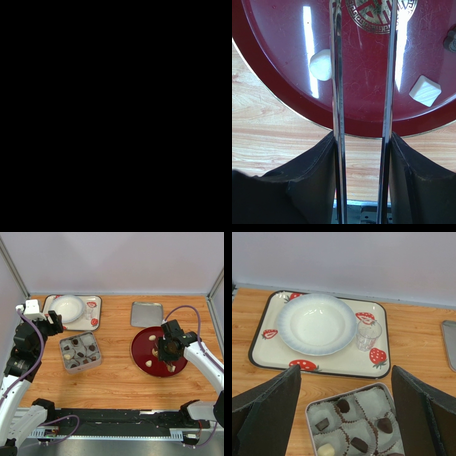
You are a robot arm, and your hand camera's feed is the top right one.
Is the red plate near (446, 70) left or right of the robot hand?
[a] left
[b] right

[b]

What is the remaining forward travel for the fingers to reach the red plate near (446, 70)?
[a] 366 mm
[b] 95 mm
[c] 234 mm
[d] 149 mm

[b]

